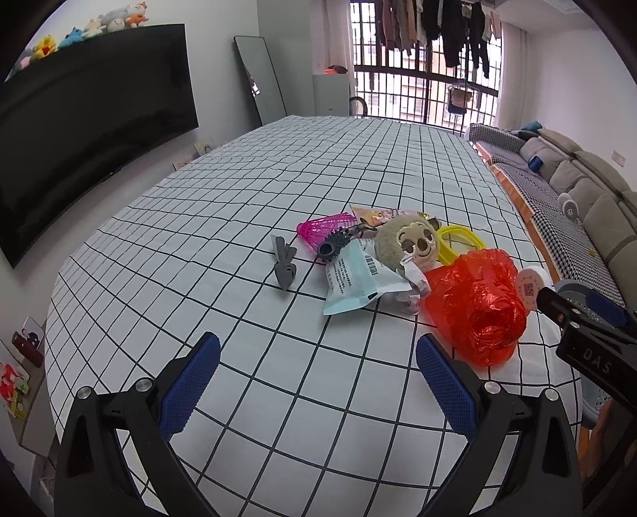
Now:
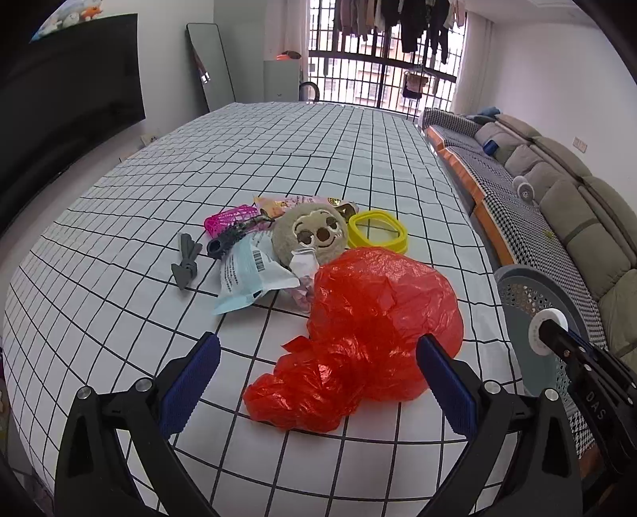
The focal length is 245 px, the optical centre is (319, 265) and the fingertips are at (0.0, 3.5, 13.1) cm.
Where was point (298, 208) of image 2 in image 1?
[398, 219]
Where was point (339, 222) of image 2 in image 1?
[433, 234]
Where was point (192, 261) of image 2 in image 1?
[291, 264]
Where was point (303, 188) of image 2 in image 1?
[385, 201]
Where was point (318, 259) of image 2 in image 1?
[419, 267]
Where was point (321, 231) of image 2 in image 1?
[420, 241]
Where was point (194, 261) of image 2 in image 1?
[292, 263]
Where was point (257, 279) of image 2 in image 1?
[371, 282]
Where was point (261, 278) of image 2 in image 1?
[375, 281]
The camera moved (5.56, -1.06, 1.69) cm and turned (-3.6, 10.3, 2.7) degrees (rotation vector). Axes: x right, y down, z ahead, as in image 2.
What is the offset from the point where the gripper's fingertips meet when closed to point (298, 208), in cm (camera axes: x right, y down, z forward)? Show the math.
Match in image 1: (398, 219)
Lens distortion: too large to triangulate
Depth by eye ≈ 22.8 cm
Right of the camera ≈ -1.9 cm
Down from the camera ≈ -5.5 cm
From the fingertips = (right, down, depth) − fingertips = (-1.9, -5.5, 22.8) − (0.0, 3.5, 13.1) = (-1.9, -9.0, 9.7) cm
Between the fingers? no
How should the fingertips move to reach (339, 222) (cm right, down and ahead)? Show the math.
Match in image 1: (433, 234)
Lens distortion: too large to triangulate
Depth by eye ≈ 24.0 cm
Right of the camera ≈ 2.1 cm
Down from the camera ≈ -4.3 cm
From the fingertips = (right, down, depth) − fingertips = (2.1, -4.3, 24.0) − (0.0, 3.5, 13.1) = (2.1, -7.8, 10.9) cm
Between the fingers? no
